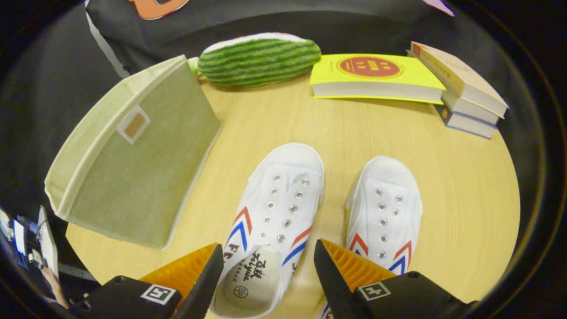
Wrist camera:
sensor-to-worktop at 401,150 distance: 247 mm
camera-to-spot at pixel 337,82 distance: 317 mm
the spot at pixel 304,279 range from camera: 165 mm
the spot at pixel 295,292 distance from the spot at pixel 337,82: 380 mm
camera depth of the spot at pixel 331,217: 204 mm
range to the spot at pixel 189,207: 243 mm
